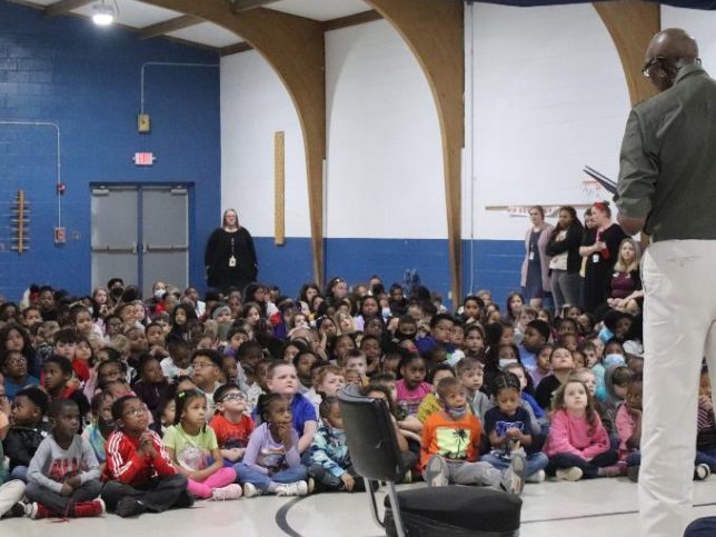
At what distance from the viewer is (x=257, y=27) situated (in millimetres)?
17205

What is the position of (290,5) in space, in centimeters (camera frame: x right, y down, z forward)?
(-85, -334, 1699)

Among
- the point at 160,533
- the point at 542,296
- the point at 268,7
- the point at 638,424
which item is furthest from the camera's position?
the point at 268,7

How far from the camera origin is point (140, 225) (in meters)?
19.7

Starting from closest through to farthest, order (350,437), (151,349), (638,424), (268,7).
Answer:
(350,437)
(638,424)
(151,349)
(268,7)

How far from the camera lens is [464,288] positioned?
1524 centimetres

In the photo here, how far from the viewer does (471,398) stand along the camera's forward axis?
7.56 meters

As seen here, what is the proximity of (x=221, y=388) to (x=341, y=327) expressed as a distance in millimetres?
3885

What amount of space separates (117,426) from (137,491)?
414 mm

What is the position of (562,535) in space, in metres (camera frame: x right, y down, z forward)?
(0.89, 1.16, 5.83)

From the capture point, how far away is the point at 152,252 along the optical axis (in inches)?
778

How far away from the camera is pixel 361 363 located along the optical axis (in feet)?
27.3

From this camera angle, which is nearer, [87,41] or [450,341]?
[450,341]

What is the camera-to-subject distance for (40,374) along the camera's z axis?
30.4 ft

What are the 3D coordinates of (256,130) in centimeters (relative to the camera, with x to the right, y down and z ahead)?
(-146, -198, 1929)

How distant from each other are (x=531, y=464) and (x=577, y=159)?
22.6ft

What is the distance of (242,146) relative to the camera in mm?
19653

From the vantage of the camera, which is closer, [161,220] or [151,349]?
[151,349]

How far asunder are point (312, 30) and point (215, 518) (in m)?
12.3

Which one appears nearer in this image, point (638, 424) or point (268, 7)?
point (638, 424)

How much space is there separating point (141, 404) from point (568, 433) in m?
2.42

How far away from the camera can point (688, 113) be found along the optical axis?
4100 millimetres

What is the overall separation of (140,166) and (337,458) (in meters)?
12.9
